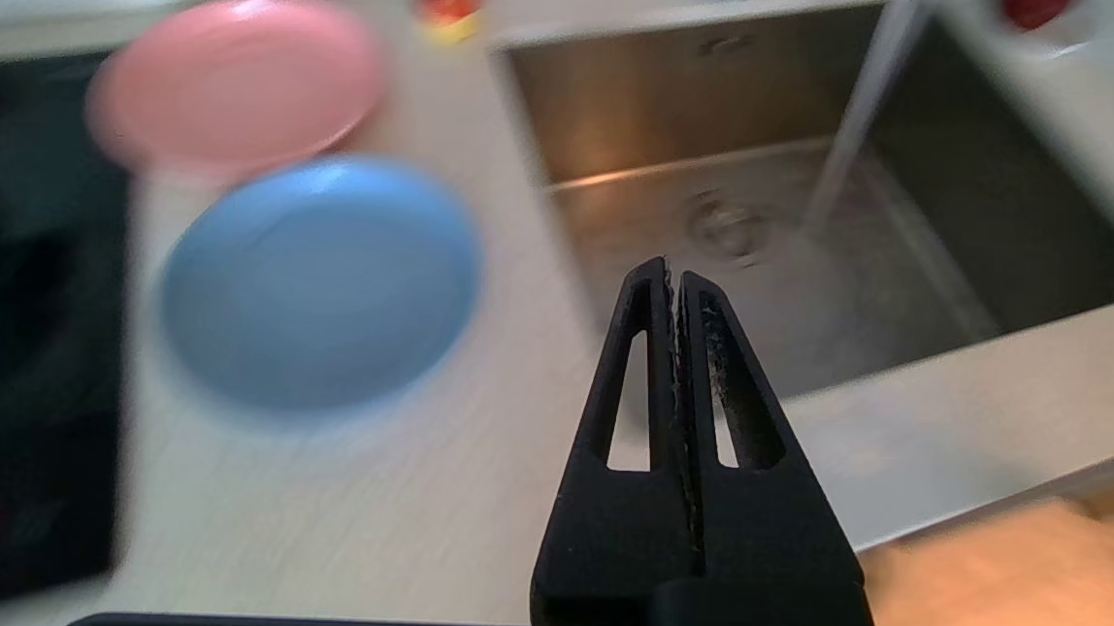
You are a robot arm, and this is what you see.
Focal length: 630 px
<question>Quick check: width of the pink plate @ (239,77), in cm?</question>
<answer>~22.5cm</answer>
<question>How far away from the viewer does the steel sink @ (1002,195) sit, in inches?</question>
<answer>~25.7in</answer>
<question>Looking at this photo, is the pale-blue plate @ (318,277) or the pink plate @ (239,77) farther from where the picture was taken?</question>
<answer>The pink plate</answer>
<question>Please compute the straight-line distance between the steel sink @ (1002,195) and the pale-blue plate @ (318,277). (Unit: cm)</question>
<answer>~66.3cm</answer>
